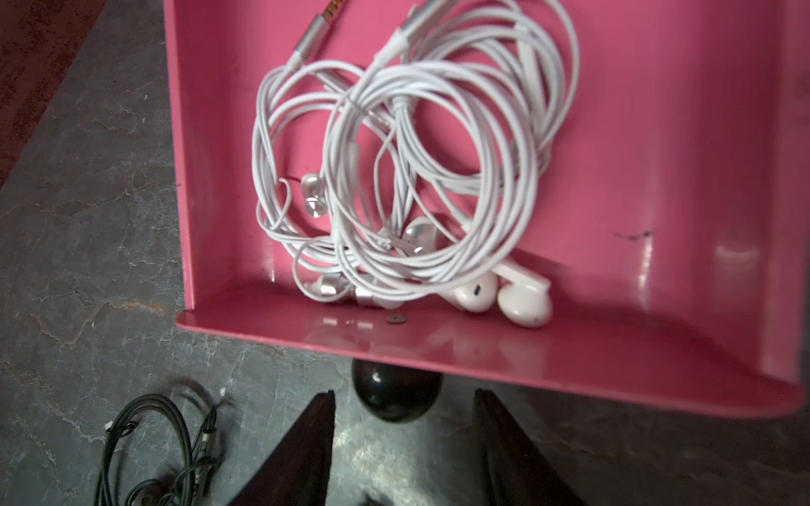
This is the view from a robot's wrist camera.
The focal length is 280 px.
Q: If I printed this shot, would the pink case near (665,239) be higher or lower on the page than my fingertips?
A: Higher.
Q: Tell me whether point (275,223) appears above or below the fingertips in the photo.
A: Above.
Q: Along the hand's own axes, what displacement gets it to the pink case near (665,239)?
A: Right 3.2 inches, up 2.0 inches, forward 0.6 inches.
